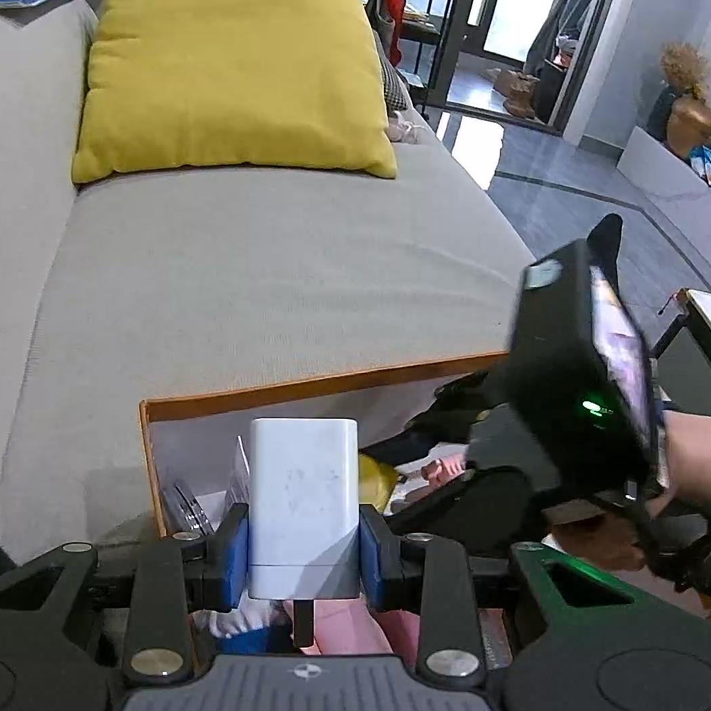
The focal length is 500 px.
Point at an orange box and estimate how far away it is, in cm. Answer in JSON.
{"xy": [324, 384], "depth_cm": 25.8}
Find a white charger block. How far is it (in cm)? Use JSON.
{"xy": [304, 499], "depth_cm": 13.0}
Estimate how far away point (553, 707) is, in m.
0.05
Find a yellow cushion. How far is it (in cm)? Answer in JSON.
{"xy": [230, 67], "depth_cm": 58.7}
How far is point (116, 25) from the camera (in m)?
0.58
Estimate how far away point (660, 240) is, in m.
1.66
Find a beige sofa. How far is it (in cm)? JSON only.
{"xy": [237, 270], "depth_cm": 49.7}
